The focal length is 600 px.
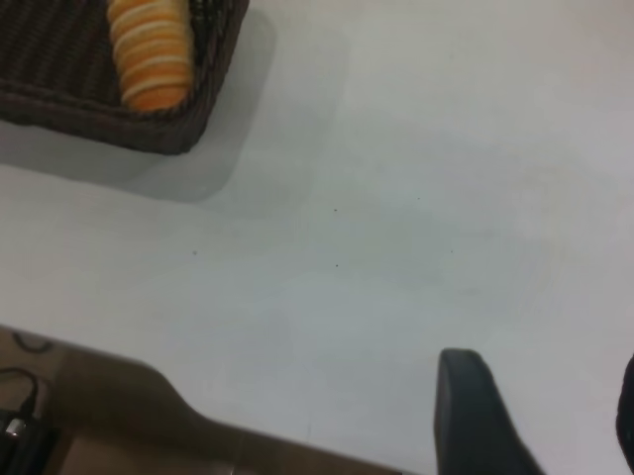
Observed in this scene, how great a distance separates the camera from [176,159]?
481mm

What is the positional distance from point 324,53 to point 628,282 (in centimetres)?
30.5

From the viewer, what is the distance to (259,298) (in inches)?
17.20

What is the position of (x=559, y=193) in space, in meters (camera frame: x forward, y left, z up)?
(0.476, -0.194, 0.038)

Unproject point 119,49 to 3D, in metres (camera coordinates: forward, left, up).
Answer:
(0.464, 0.147, 0.147)

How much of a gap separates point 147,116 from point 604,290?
344 mm

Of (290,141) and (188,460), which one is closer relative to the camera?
(290,141)

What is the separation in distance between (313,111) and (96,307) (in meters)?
0.231

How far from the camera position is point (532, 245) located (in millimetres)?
457

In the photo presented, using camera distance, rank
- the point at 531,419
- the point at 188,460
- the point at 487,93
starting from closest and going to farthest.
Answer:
the point at 531,419 < the point at 487,93 < the point at 188,460

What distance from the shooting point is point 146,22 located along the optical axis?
1.503 feet

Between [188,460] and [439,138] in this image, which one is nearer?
[439,138]

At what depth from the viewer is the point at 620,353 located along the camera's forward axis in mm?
426

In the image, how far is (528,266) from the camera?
0.451 metres

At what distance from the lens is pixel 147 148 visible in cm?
46.8

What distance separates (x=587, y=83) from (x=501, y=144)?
10.2 cm

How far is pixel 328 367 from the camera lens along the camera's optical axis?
0.418 m

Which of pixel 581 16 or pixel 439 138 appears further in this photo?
pixel 581 16

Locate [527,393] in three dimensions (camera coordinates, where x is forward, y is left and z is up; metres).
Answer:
(0.414, -0.147, -0.103)

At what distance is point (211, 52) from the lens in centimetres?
40.9

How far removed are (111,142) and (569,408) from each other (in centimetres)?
38.4

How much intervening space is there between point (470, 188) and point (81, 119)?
0.947 feet

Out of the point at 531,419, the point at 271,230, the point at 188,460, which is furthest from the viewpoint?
the point at 188,460
